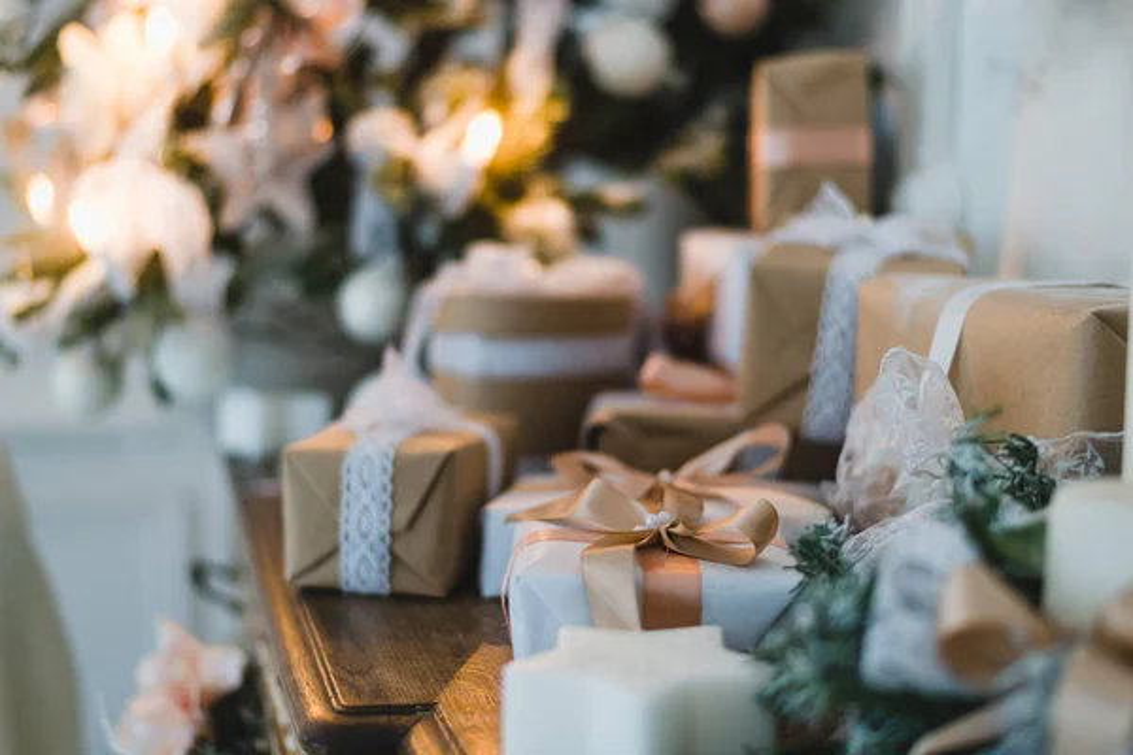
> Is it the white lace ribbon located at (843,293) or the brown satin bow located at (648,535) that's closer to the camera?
the brown satin bow
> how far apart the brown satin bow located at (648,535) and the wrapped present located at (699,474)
14.3 cm
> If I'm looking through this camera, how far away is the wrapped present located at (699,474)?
111.4 cm
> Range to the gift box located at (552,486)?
114.6 cm
